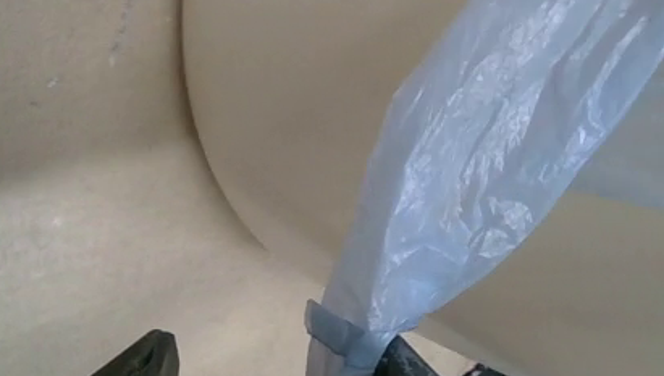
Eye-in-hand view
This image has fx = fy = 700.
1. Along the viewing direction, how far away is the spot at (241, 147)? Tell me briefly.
It's about 20.7 cm away.
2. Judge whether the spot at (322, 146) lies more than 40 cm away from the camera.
No
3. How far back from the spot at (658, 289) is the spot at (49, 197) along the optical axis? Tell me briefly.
Close to 4.9 cm.
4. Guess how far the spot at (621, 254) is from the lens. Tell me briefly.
It's about 14.6 cm away.
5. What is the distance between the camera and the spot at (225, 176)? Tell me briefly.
Roughly 22.2 cm from the viewpoint.
